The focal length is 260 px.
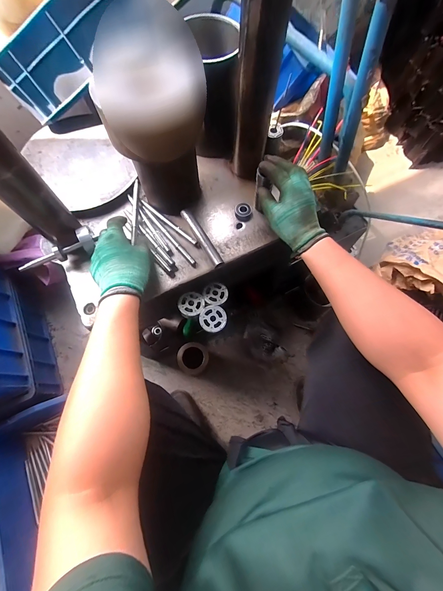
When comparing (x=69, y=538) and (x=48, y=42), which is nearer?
(x=69, y=538)

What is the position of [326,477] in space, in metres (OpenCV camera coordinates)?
(0.128, 0.222, 0.321)

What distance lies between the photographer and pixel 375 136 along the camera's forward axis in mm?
1130

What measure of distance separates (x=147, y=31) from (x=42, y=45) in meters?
0.196

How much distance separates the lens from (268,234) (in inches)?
20.53

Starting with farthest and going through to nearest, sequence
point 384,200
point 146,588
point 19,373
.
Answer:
point 384,200 > point 19,373 > point 146,588

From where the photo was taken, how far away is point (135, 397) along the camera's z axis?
1.147 ft

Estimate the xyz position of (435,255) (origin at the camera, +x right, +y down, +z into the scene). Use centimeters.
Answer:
(64.4, -12.0, 79.1)

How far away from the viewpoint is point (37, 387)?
0.737 meters

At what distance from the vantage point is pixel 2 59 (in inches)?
19.11

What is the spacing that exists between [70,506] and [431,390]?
42.2 centimetres

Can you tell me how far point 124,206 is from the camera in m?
0.537

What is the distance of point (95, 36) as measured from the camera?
50.2 cm

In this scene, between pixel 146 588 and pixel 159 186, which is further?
pixel 159 186

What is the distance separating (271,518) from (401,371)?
24.4 cm

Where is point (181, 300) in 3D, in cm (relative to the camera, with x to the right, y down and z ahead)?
(-7.8, 1.1, 51.7)

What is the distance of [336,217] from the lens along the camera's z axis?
65.2 cm

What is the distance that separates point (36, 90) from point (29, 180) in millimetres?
297

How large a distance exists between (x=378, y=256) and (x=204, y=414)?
0.771m

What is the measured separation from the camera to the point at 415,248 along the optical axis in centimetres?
79.6

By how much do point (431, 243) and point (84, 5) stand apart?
1013 millimetres

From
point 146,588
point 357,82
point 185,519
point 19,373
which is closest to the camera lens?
point 146,588
